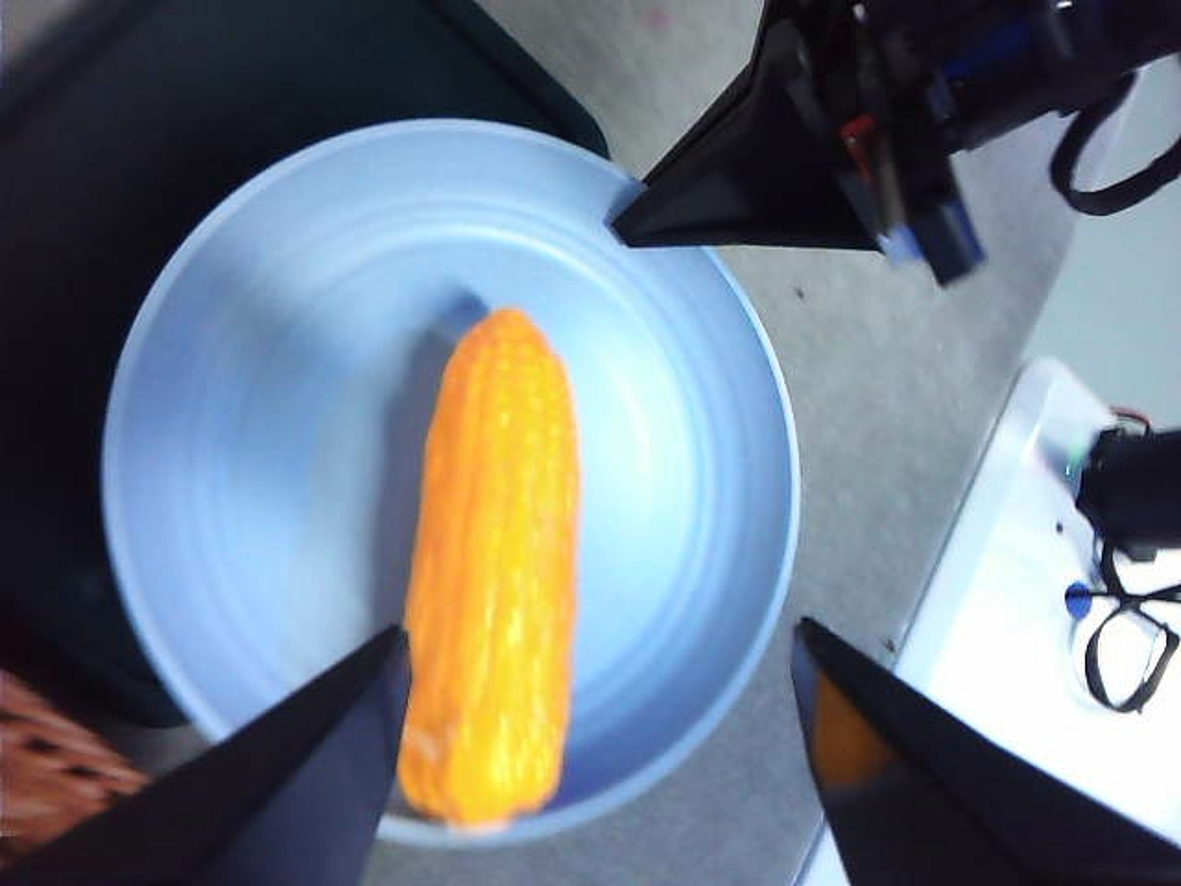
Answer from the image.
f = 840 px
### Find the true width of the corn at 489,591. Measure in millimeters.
45 millimeters

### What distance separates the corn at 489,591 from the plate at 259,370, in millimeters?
98 millimeters

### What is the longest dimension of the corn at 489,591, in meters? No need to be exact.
0.14 meters

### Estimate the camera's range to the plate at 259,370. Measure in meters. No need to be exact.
0.25 meters

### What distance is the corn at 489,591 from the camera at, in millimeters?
216 millimeters

